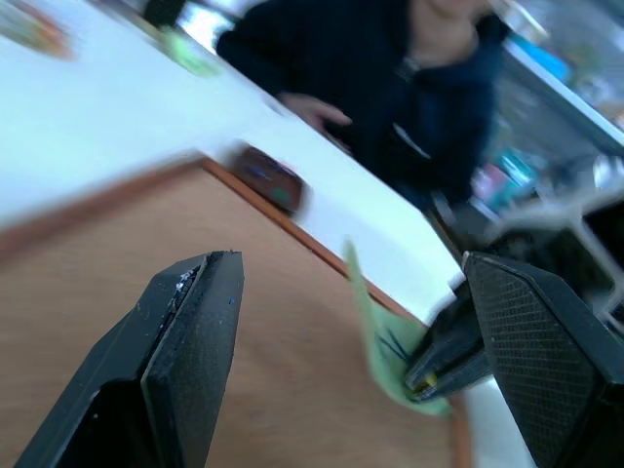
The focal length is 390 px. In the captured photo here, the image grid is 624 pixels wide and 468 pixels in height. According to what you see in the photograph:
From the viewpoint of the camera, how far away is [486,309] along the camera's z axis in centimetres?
9.5

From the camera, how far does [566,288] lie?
0.072 meters

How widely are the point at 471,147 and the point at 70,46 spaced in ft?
2.422

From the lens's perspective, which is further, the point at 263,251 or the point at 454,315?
the point at 263,251

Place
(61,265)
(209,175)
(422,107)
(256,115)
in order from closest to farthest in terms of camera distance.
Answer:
(61,265) → (209,175) → (256,115) → (422,107)

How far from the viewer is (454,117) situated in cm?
80.2

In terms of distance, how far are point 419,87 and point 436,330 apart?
2.457 feet

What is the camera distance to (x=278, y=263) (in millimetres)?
291

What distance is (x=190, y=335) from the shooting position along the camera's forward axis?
65 millimetres

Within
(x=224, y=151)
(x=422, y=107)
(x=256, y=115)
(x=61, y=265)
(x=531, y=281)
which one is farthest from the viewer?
(x=422, y=107)

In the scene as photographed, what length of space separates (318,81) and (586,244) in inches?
29.20

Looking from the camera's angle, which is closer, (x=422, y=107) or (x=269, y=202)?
(x=269, y=202)

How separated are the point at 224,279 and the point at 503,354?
0.212ft

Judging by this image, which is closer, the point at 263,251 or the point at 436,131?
the point at 263,251

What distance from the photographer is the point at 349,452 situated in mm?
199

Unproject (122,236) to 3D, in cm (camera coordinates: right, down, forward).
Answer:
(-10.5, 0.0, 21.4)

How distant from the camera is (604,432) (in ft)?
0.185

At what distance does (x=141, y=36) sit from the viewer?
0.510 metres

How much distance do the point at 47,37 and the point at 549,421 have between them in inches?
16.25

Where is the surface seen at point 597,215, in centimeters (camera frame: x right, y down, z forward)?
(11.3, -0.8, 14.9)

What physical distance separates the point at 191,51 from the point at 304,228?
335mm

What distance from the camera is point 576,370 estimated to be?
6.0cm

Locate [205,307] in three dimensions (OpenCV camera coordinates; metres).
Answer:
(-0.020, 0.013, 0.072)
